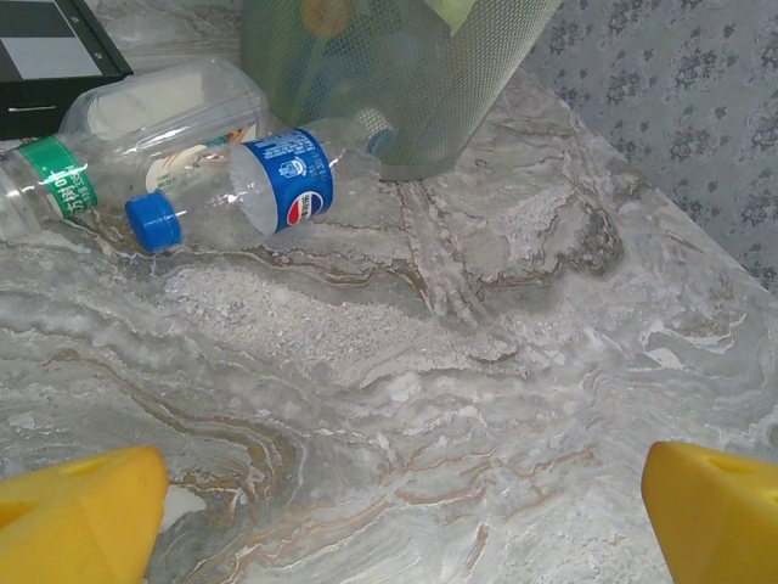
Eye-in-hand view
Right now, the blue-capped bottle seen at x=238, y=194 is 22.5 centimetres from the gripper tips.
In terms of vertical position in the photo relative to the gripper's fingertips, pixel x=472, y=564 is further down.
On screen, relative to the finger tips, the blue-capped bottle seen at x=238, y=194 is higher.
